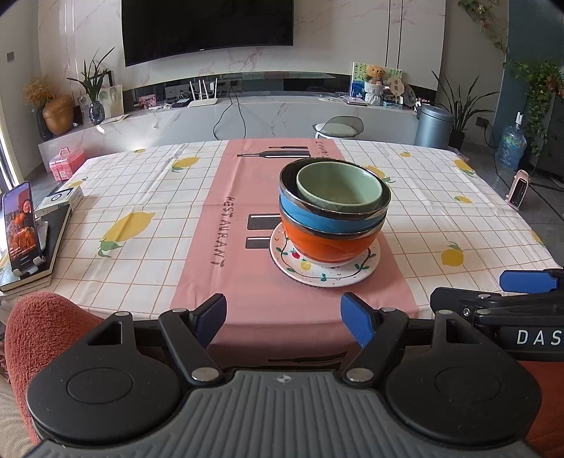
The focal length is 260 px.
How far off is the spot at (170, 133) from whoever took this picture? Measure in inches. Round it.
63 in.

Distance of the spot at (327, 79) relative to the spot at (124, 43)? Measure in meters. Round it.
It comes to 1.52 m.

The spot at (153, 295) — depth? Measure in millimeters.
The spot at (153, 295) sits about 299 mm away.

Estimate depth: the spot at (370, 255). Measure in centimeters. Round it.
Maybe 34 cm.

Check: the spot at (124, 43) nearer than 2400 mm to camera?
yep

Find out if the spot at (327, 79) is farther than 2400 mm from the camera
nope

